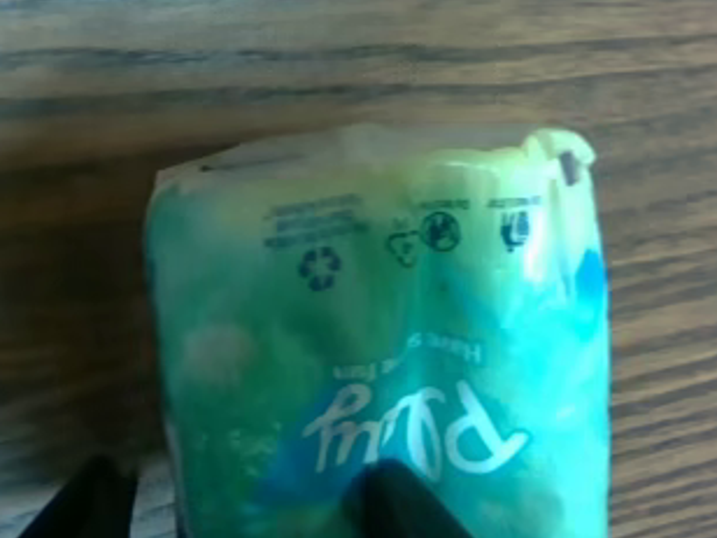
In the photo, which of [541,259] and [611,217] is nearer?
[541,259]

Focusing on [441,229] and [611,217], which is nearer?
[441,229]

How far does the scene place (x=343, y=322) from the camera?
8.0 centimetres

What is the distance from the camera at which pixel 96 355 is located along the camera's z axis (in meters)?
0.100

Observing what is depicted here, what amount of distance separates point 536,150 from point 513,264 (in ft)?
0.041

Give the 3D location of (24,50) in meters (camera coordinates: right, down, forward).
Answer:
(-0.042, -0.027, 0.089)

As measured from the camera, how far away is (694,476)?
0.130 m

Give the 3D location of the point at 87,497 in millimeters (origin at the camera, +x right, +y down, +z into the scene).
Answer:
(-29, 24, 79)

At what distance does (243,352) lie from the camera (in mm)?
79

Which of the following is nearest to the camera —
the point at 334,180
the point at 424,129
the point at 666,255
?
the point at 334,180

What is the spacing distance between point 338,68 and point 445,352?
41mm

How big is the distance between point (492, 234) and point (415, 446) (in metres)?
0.025

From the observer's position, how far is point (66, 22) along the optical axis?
0.294 feet

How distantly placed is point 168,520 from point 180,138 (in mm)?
55

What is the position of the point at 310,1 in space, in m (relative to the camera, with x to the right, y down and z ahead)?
(-0.006, -0.035, 0.097)

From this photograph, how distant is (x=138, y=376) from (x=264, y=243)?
37 mm

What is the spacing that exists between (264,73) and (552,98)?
0.041 m

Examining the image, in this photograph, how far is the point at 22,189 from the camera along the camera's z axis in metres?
0.093

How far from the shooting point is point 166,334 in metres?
0.079

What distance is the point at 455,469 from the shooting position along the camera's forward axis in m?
0.088

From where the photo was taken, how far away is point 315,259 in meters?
0.078

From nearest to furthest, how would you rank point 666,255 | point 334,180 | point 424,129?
point 334,180, point 424,129, point 666,255

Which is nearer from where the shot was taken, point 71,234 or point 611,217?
point 71,234
